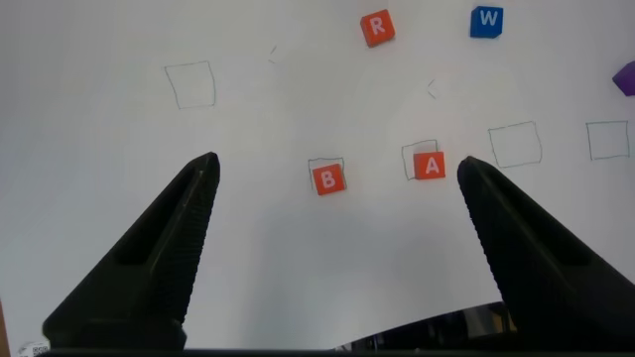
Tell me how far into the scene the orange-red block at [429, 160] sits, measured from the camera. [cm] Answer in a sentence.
I'd estimate 35.6 cm.
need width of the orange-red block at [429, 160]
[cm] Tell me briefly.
3.1 cm, roughly.
